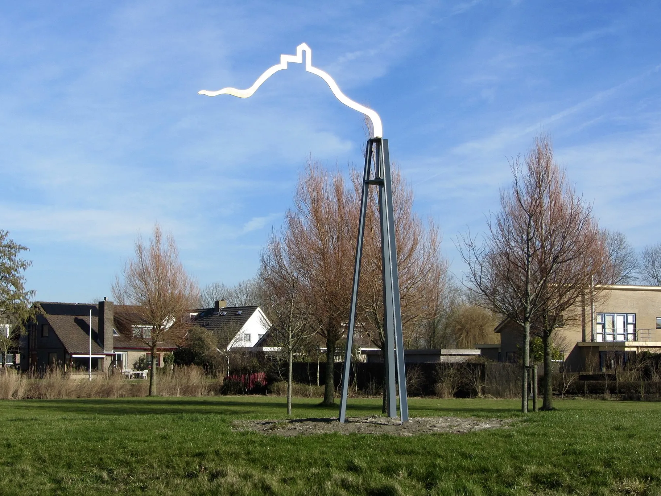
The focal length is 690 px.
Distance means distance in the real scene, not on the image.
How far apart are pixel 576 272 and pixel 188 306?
18.5 m

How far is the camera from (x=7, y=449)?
31.9ft

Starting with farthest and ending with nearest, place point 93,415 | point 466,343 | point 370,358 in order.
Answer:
point 466,343 > point 370,358 > point 93,415

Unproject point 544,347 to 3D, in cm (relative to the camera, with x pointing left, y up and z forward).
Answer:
(-617, -286, 1989)

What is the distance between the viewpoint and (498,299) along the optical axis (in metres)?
18.2

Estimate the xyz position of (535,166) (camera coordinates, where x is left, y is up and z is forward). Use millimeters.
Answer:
(-5488, 2173, 18469)

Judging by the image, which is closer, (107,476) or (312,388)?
(107,476)

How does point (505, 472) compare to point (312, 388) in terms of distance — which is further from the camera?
point (312, 388)

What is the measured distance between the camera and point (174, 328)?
3124 cm

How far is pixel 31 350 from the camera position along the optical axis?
5275 cm

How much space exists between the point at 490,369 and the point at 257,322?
37.2 meters

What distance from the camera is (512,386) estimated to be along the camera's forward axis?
91.0 feet

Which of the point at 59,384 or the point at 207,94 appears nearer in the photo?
the point at 207,94

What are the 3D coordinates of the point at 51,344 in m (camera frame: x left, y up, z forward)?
(20.84, -7.21, 50.89)

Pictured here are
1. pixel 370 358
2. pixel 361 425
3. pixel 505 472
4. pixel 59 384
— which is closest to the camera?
pixel 505 472

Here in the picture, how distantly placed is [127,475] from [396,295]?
15.5 ft

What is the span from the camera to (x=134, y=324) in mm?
31642

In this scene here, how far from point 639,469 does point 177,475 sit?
5170mm

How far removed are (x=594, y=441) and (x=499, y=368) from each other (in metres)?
19.9

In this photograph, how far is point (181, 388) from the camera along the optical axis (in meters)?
28.6

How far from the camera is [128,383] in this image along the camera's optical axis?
29.5 meters

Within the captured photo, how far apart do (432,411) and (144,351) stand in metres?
41.2

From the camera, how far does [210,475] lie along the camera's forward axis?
8.07m
